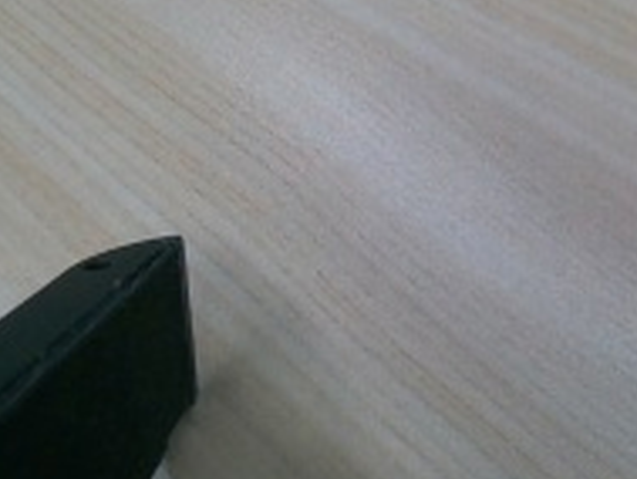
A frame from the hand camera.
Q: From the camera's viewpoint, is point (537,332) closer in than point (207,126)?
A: yes
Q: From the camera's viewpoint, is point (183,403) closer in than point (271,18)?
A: yes
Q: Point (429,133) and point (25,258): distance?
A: 6.3 centimetres
